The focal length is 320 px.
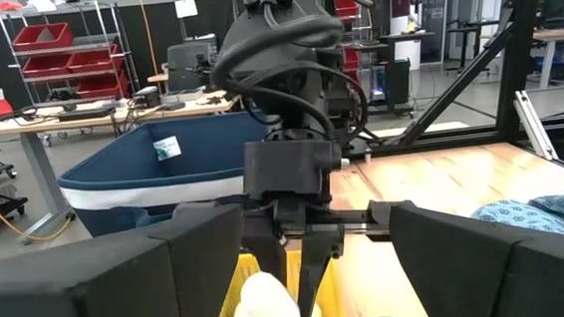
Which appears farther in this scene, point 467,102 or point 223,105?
point 467,102

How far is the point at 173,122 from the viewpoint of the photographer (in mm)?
620

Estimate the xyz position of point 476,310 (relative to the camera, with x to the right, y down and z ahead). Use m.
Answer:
(0.043, 0.034, 0.069)

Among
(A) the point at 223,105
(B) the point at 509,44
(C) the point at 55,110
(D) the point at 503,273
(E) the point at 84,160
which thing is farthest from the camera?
(C) the point at 55,110

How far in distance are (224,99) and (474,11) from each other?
3.765m

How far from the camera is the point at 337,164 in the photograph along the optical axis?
0.658 feet

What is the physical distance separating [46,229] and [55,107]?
0.857m

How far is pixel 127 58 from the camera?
12.934 feet

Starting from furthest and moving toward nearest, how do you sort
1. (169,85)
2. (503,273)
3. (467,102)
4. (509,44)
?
(467,102)
(169,85)
(509,44)
(503,273)

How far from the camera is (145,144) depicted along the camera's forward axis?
598 millimetres

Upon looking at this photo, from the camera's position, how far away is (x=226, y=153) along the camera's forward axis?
2.057 ft

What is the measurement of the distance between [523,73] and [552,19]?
15.684 feet

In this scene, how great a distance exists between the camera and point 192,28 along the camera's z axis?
12.627 ft

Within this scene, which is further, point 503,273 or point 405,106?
point 405,106

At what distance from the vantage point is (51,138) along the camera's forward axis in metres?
3.939

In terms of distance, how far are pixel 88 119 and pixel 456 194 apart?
1.981 meters

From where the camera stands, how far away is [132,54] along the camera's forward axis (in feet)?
12.939

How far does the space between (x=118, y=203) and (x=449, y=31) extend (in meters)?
4.648

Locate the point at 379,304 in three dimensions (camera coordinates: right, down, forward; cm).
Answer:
(9.8, 14.7, 31.9)

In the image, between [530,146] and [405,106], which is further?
[405,106]

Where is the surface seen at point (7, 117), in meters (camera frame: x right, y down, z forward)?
(-1.710, -0.257, 2.037)

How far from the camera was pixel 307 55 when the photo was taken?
215mm

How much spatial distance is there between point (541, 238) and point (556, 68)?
16.869 ft
